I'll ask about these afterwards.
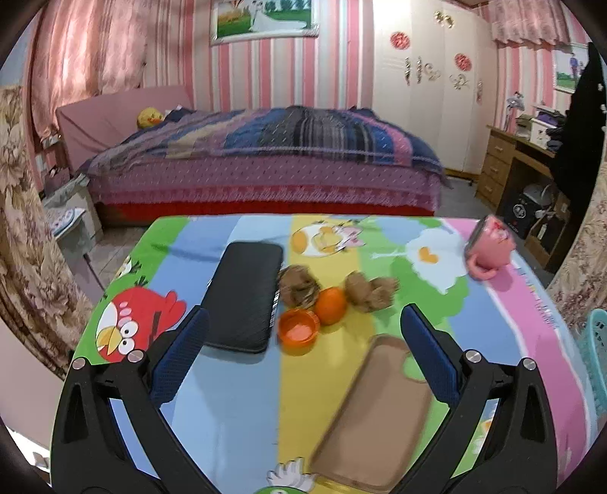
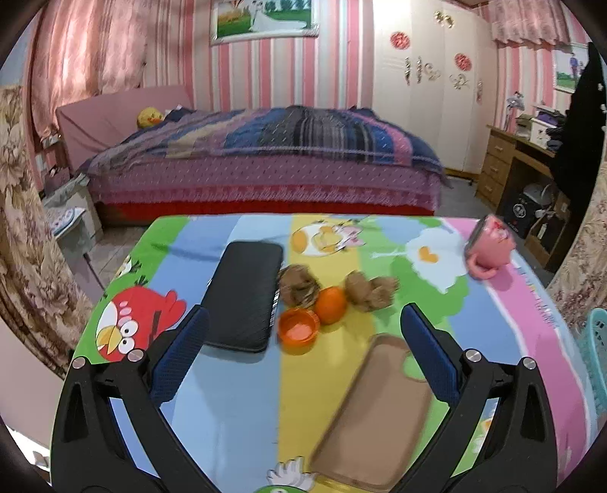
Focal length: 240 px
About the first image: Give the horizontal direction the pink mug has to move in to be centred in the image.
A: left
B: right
A
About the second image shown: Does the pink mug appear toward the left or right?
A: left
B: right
B
